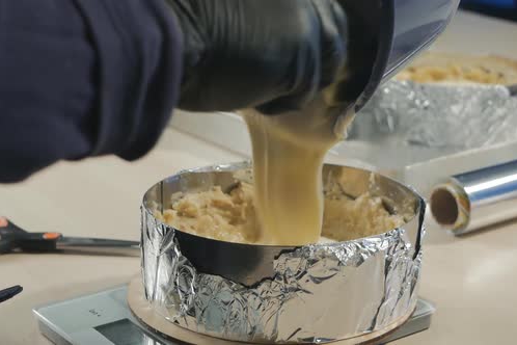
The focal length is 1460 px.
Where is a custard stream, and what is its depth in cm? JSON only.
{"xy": [291, 170], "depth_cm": 84.0}
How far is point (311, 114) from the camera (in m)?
0.796
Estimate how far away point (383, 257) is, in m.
0.805
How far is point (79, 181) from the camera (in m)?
1.069
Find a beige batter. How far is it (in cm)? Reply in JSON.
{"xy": [246, 224], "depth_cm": 90.7}
